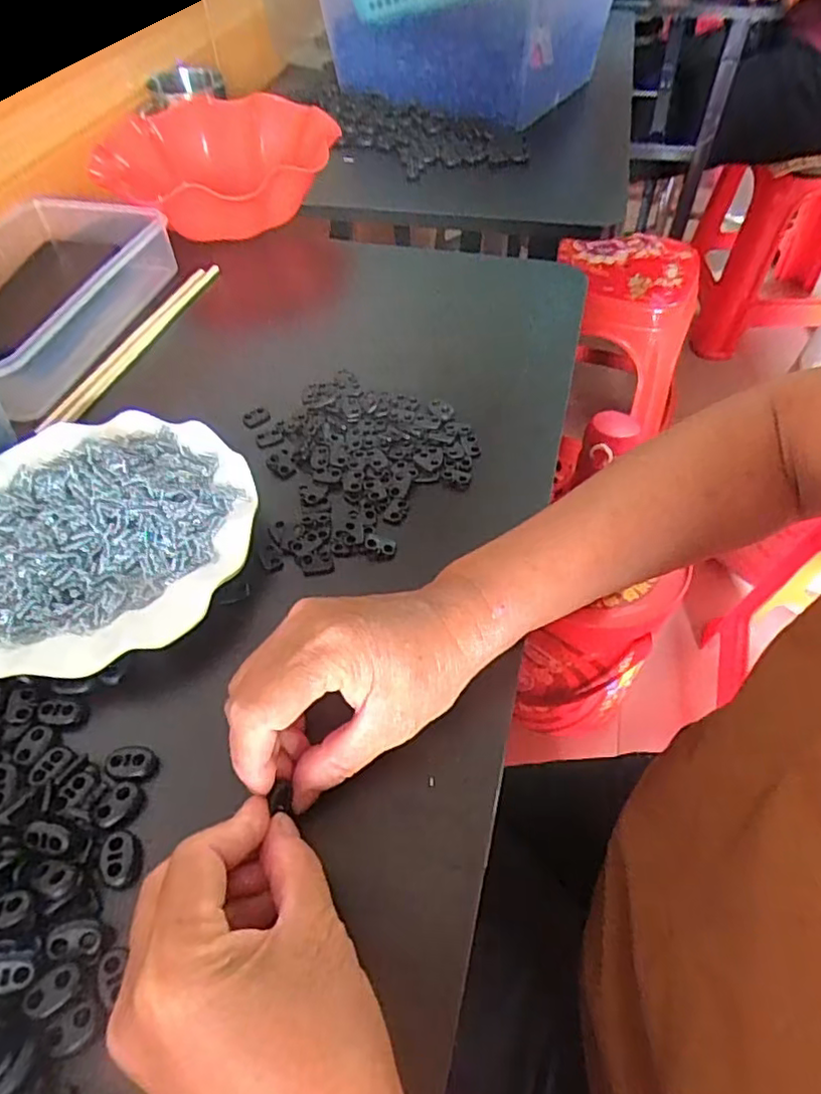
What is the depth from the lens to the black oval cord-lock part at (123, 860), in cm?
27.5
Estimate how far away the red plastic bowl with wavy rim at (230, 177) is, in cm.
65.0
